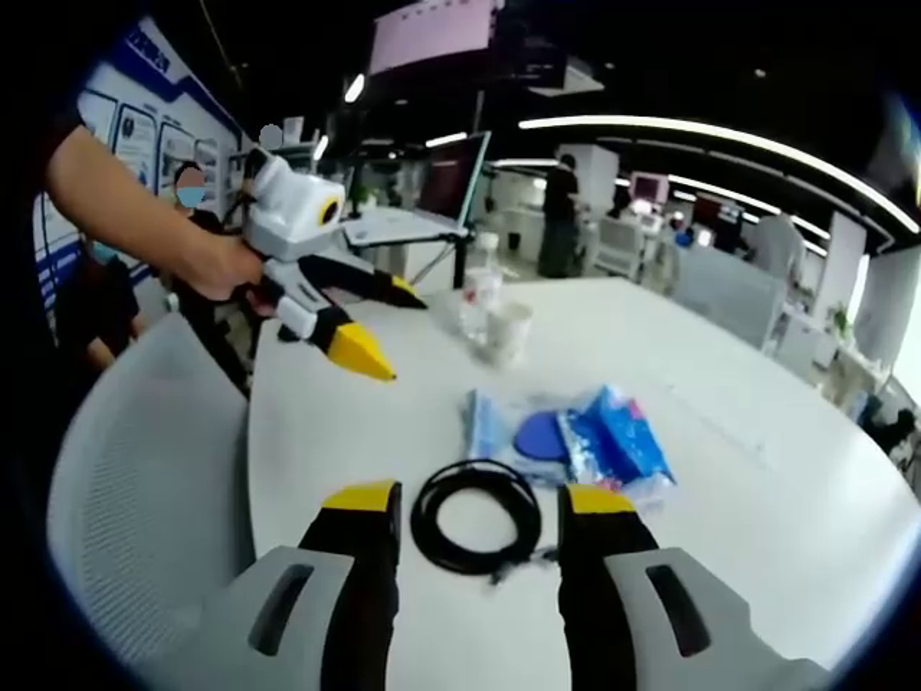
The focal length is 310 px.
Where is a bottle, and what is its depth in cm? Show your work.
Location: (481, 291)
Opposite edges: (463, 284), (500, 290)
Apparent span = √((500 − 463)² + (290 − 284)²) = 37 px
Actual span ≈ 6.0 cm
Distance = focal length × actual span / apparent span = 310 × 6.0 / 37 = 50.3 cm
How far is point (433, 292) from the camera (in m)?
0.71
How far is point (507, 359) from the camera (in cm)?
44.6
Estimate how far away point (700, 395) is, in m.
0.42
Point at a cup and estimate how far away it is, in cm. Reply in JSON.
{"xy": [504, 324], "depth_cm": 41.3}
